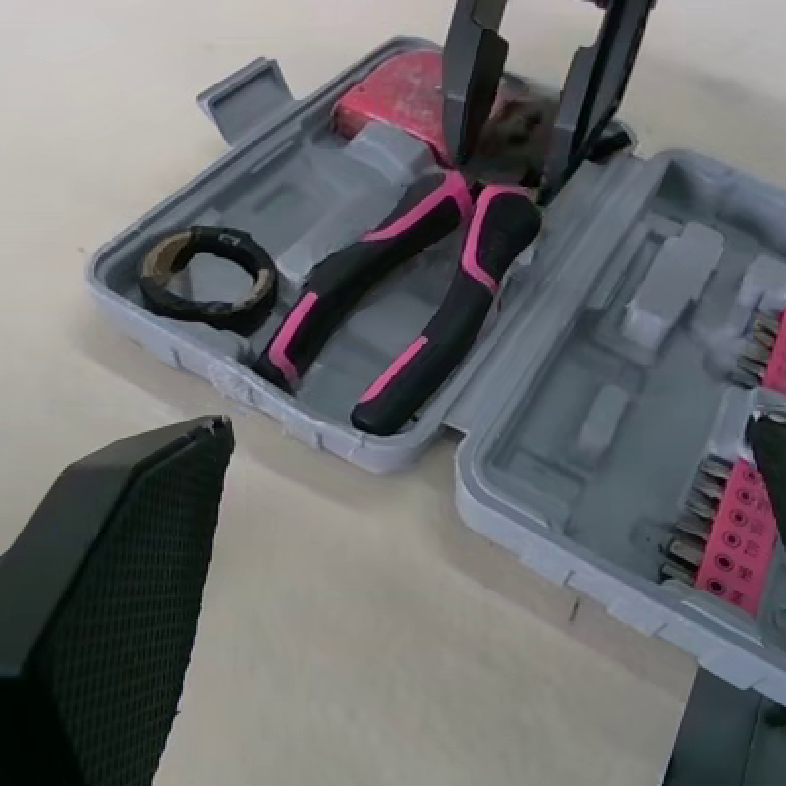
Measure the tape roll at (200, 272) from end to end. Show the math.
True size ≈ 4.3 cm
Endpoints: (143, 259), (275, 290)
Size in the image = √((275 − 143)² + (290 − 259)²) = 136 px
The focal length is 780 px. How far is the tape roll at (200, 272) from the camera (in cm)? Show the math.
Distance = focal length × true size / size in the image = 780 × 4.3 / 136 = 24.7 cm
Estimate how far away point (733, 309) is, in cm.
27.4
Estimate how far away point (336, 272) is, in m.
0.249
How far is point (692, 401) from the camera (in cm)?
24.7
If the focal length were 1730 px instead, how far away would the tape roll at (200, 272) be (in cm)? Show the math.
Distance = focal length × true size / size in the image = 1730 × 4.3 / 136 = 54.7 cm
